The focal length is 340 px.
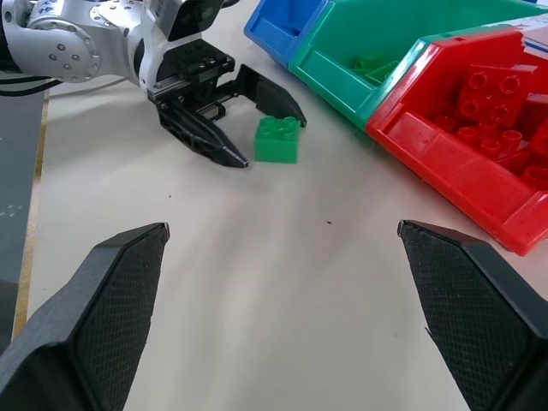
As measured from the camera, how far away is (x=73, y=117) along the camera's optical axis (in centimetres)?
30.8

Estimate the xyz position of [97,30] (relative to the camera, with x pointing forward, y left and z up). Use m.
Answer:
(0.254, 0.131, 0.135)

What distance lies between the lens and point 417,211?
21.7cm

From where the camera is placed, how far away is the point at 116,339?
6.7 centimetres

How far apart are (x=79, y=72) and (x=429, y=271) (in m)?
0.30

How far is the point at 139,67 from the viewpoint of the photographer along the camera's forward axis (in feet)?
0.87

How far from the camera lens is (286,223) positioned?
0.705 feet

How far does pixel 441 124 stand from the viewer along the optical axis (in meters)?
0.22

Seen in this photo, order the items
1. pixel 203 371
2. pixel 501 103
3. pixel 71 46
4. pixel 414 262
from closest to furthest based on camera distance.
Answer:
pixel 414 262 < pixel 203 371 < pixel 501 103 < pixel 71 46

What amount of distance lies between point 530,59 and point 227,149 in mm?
226

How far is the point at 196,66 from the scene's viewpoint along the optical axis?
9.29 inches

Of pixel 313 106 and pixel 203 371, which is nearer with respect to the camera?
pixel 203 371

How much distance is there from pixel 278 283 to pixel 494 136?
0.15 meters

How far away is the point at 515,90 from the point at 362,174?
10.0 cm

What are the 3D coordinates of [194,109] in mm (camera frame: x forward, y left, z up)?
(259, 58, 75)

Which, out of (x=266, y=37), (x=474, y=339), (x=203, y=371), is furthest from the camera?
(x=266, y=37)

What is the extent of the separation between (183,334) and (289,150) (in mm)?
137

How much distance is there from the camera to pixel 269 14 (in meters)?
0.37

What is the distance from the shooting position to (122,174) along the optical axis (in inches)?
9.82

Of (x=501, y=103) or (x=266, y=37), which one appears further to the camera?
(x=266, y=37)

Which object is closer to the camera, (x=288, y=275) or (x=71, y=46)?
(x=288, y=275)

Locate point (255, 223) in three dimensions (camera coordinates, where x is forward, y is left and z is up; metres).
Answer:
(0.216, 0.009, -0.011)
